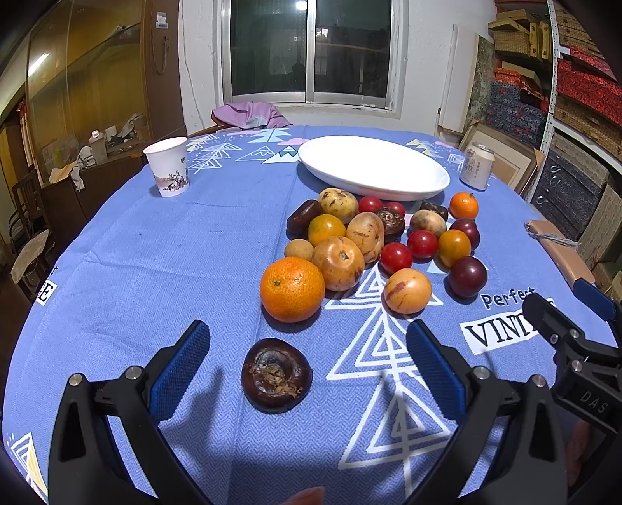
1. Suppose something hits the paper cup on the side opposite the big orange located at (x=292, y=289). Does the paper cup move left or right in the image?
right
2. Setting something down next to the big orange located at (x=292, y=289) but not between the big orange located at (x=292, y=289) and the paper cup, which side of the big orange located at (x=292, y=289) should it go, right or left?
right
